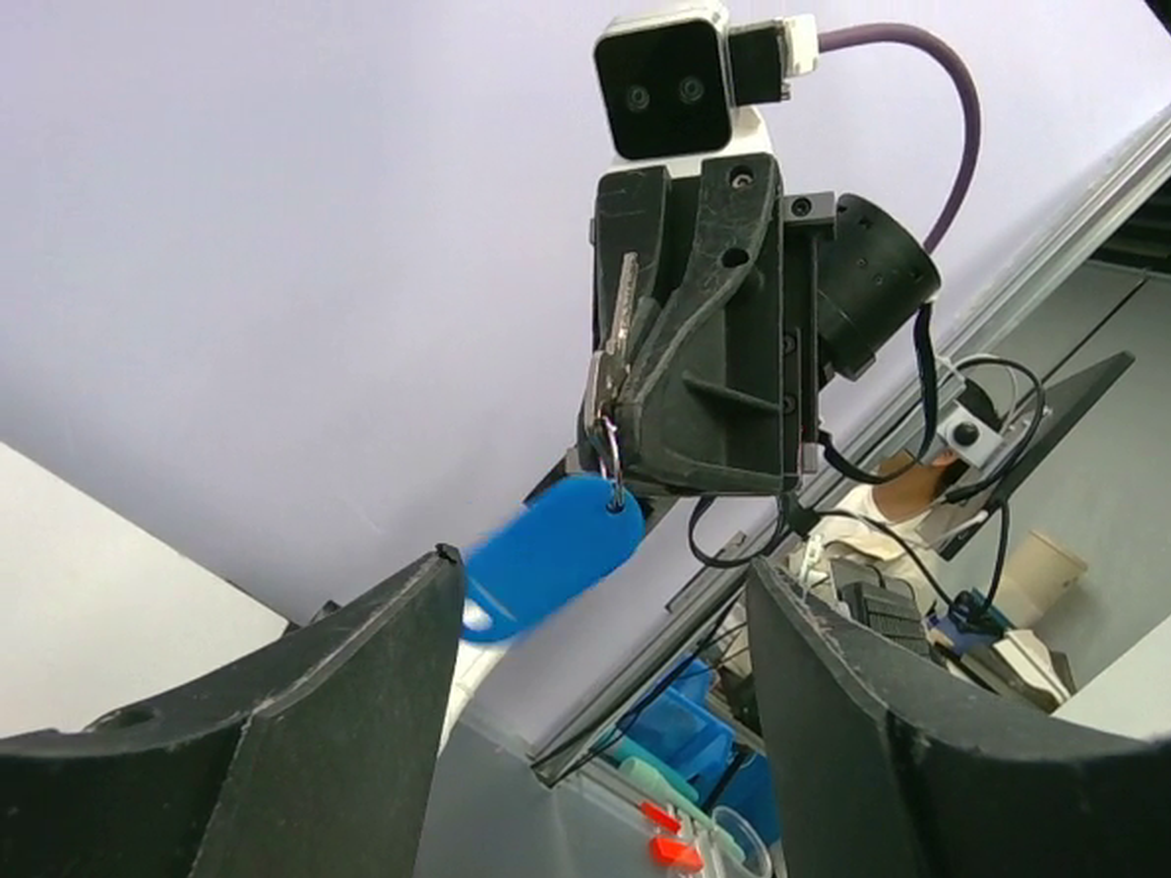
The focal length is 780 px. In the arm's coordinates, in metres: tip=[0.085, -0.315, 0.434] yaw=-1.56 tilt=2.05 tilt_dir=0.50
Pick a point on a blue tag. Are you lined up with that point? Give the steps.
Blue tag: at (552, 558)
Where the gripper would land if lowered straight down: (599, 570)
Error right in the image ≈ -0.008 m
Error up in the image ≈ 0.003 m
Image right, in the arm's axes = (cos(yaw), sin(yaw)) = (cos(-1.56), sin(-1.56)) = (0.011, -1.000)
Image up, in the arm's axes = (-sin(yaw), cos(yaw)) = (1.000, 0.011)
Move = error right × image right + error up × image up = -0.008 × (0.011, -1.000) + 0.003 × (1.000, 0.011) = (0.003, 0.008) m
Goal = tip + move = (0.085, -0.315) + (0.003, 0.008) = (0.088, -0.307) m
Distance to move = √(0.003² + 0.008²) = 0.009 m
Lined up (within 0.02 m)? 0.009 < 0.02, so yes
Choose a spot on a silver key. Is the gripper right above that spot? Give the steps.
Silver key: at (620, 325)
Where the gripper would land if lowered straight down: (599, 570)
Error right in the image ≈ -0.028 m, after correcting for the viewing angle (in raw pixels, the point is right of the landing spot)
Error up in the image ≈ 0.046 m
Image right, in the arm's axes = (cos(yaw), sin(yaw)) = (cos(-1.56), sin(-1.56)) = (0.011, -1.000)
Image up, in the arm's axes = (-sin(yaw), cos(yaw)) = (1.000, 0.011)
Move = error right × image right + error up × image up = -0.028 × (0.011, -1.000) + 0.046 × (1.000, 0.011) = (0.046, 0.029) m
Goal = tip + move = (0.085, -0.315) + (0.046, 0.029) = (0.131, -0.286) m
Distance to move = √(0.046² + 0.029²) = 0.054 m
Lined up (within 0.02 m)? 0.054 ≥ 0.02, so no
